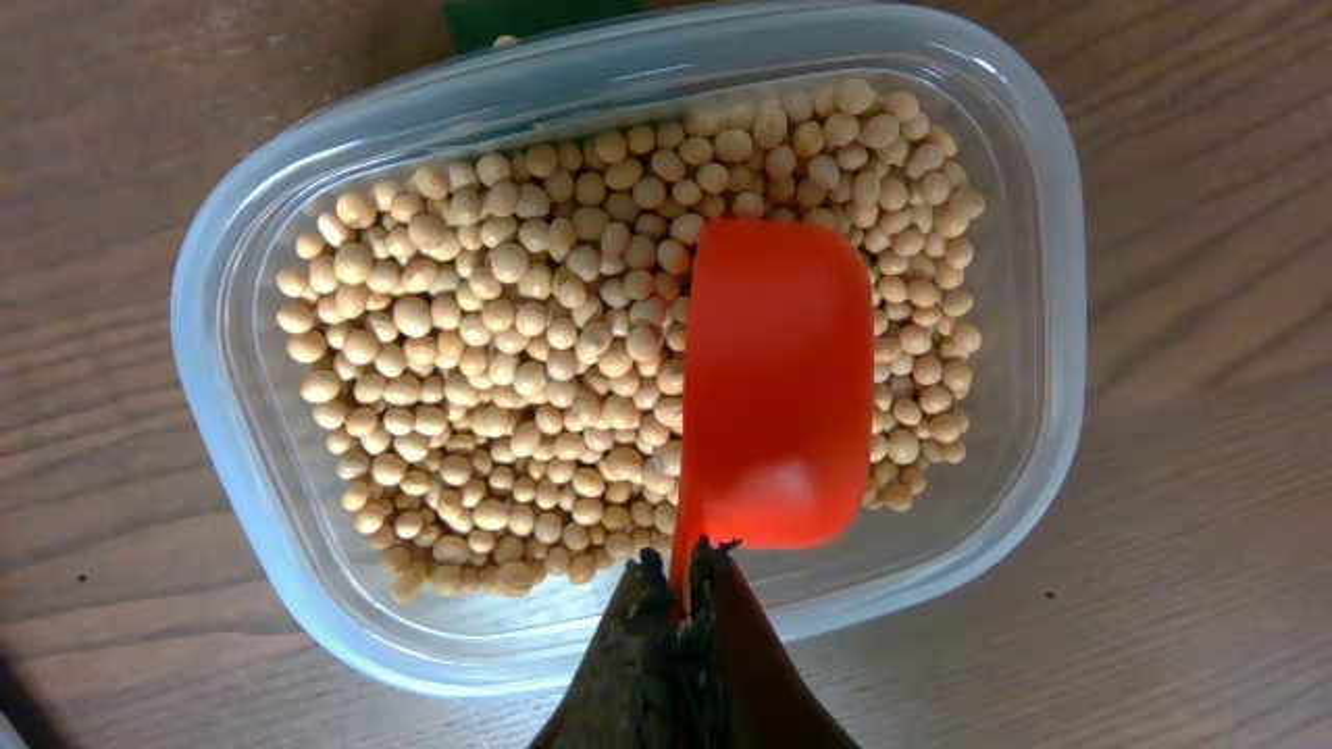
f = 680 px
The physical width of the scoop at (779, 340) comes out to 0.031m.
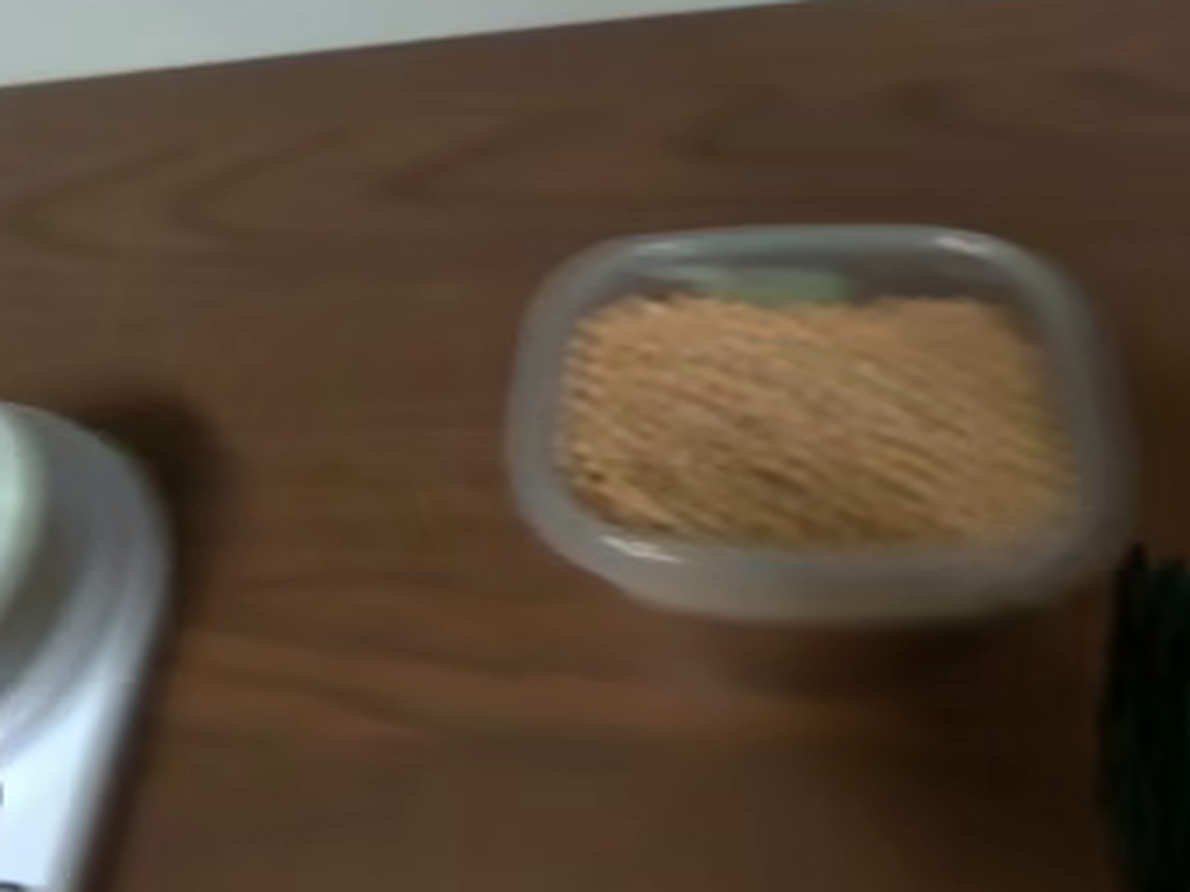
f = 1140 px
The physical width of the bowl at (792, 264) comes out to 0.164m.
